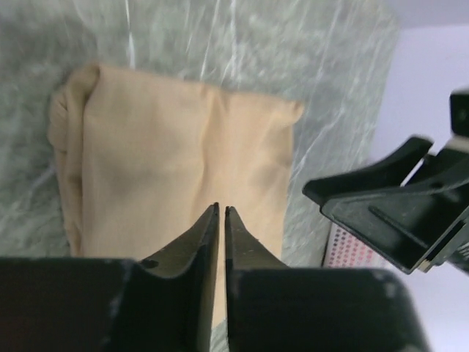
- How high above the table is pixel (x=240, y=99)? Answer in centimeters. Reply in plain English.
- It's 2.0 cm up.
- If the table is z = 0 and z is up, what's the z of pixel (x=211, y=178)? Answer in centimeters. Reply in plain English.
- Its height is 2.0 cm.
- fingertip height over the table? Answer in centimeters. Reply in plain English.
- I'd estimate 8.3 cm.
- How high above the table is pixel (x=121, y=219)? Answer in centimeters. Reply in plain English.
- It's 1.9 cm up.
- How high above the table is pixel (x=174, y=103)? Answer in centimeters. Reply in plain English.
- Its height is 1.7 cm.
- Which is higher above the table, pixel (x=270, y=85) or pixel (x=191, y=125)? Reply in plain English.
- Pixel (x=191, y=125) is higher.
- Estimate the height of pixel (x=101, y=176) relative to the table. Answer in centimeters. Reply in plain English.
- Its height is 1.6 cm.
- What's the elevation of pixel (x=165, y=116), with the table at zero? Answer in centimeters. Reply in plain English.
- It's 1.8 cm up.
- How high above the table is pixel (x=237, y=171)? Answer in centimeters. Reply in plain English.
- It's 2.0 cm up.
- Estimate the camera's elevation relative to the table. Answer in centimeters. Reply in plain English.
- It's 17.2 cm up.
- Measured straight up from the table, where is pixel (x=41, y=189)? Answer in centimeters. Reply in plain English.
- Its height is 0.0 cm.
